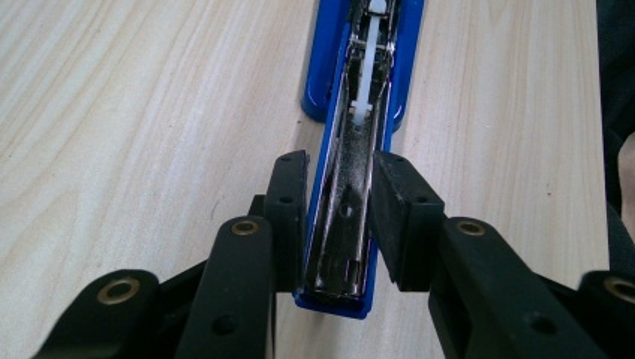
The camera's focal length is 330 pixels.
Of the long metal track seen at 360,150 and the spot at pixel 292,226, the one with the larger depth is the long metal track seen at 360,150.
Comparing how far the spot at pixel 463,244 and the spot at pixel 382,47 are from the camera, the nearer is the spot at pixel 463,244.
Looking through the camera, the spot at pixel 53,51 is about 0.156 metres away.
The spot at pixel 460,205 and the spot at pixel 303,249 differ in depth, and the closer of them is the spot at pixel 303,249.
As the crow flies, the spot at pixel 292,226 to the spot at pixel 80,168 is 0.115 metres.
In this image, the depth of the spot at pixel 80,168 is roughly 0.139 metres.
